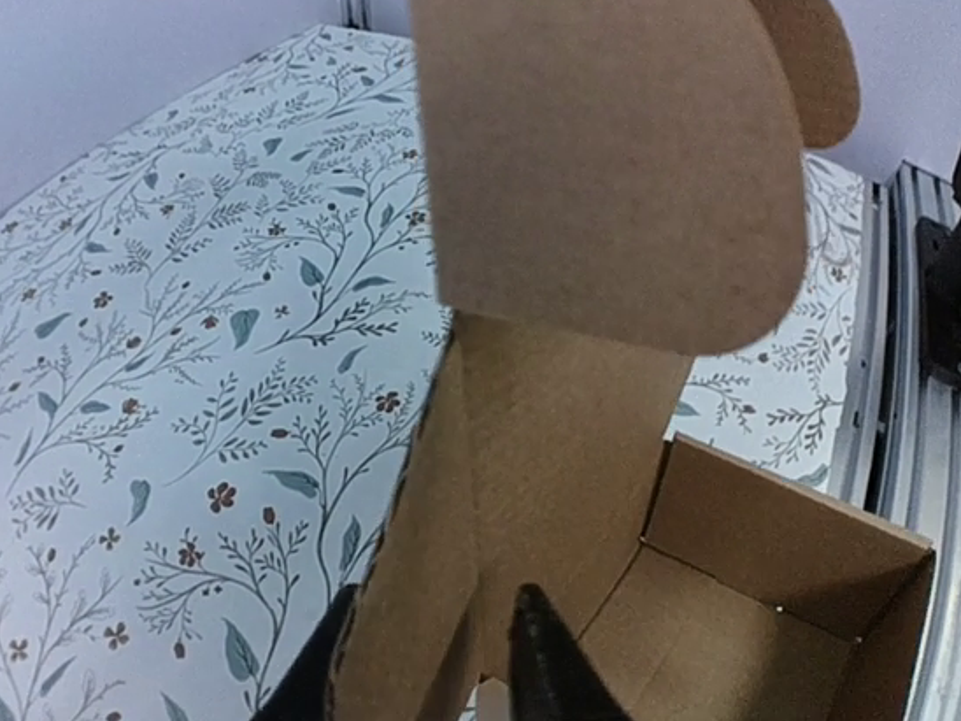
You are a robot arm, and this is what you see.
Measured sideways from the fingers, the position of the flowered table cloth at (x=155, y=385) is 18 centimeters to the left.
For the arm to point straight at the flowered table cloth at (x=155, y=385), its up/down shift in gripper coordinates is 10 centimeters down.
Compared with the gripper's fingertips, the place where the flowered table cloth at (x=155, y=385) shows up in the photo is higher.
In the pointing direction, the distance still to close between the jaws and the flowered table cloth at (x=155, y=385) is 23 centimeters.
